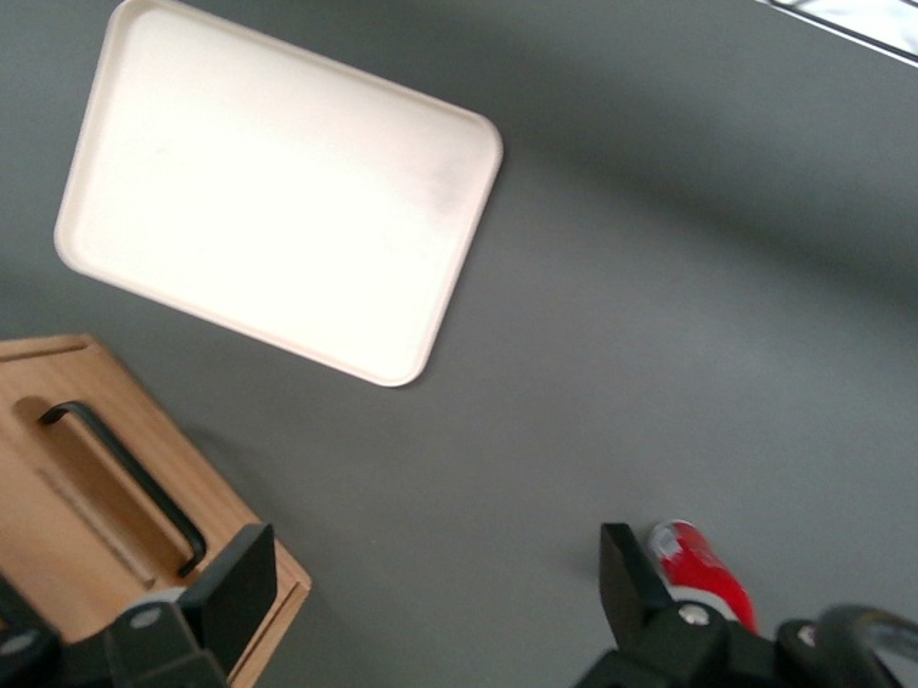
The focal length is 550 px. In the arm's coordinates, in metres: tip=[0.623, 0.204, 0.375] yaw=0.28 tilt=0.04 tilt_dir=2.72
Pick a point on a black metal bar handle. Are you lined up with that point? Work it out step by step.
Black metal bar handle: pixel (81, 409)
Going straight down, the gripper lands at: (471, 359)
Gap right in the image ≈ -0.302 m
Gap up in the image ≈ -0.018 m
Image right, in the arm's axes = (cos(yaw), sin(yaw)) = (cos(0.28), sin(0.28)) = (0.961, 0.276)
Image up, in the arm's axes = (-sin(yaw), cos(yaw)) = (-0.276, 0.961)
Move = gap right × image right + gap up × image up = -0.302 × (0.961, 0.276) + (-0.018) × (-0.276, 0.961) = (-0.285, -0.101) m
Target = tip + move = (0.623, 0.204) + (-0.285, -0.101) = (0.338, 0.103) m
Distance to move = √((-0.285)² + (-0.101)²) = 0.302 m
Lined up (within 0.02 m)? 0.302 ≥ 0.02, so no
